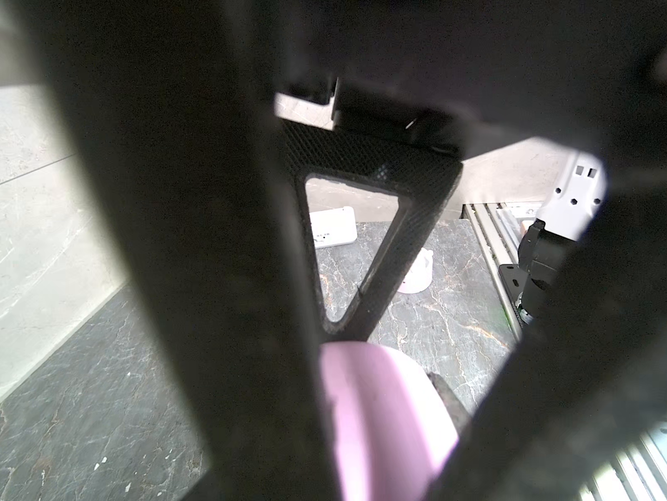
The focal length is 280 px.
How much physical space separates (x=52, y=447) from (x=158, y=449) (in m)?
0.134

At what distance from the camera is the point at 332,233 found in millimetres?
588

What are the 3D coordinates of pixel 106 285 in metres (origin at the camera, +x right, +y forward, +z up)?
(-0.457, 0.616, -0.065)

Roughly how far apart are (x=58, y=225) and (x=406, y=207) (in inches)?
26.66

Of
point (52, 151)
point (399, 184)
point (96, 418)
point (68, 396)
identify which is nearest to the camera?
point (399, 184)

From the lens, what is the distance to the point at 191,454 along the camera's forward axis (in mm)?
335

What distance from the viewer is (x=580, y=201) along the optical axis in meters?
0.264

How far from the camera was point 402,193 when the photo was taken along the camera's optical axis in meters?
0.088

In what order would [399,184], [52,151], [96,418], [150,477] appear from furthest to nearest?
[52,151]
[96,418]
[150,477]
[399,184]

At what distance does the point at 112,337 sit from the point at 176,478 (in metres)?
0.280

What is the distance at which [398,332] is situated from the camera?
40.8 cm

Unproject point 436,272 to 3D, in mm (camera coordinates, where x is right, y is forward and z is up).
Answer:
(187, 490, -37)

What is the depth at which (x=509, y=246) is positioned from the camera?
51.2 centimetres

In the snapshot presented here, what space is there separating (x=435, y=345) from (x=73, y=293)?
64.2cm

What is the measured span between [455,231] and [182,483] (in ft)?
1.824

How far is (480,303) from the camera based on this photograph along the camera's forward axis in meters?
0.422

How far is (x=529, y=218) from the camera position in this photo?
0.572m

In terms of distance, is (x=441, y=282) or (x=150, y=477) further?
(x=441, y=282)

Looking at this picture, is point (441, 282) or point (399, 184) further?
point (441, 282)

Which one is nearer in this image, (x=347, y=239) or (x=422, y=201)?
(x=422, y=201)

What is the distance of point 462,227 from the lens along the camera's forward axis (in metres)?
0.584

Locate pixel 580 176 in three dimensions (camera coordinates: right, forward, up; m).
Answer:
(0.250, 0.258, 0.070)

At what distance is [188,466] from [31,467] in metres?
0.187
